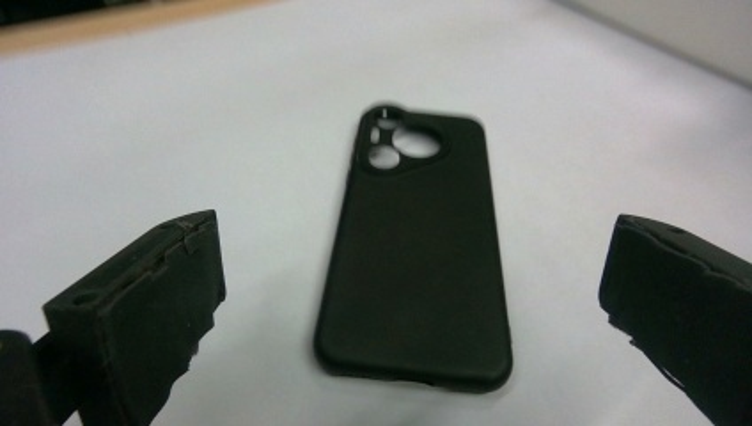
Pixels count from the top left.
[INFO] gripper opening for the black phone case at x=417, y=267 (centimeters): 7.6
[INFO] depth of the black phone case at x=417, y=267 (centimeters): 17.0
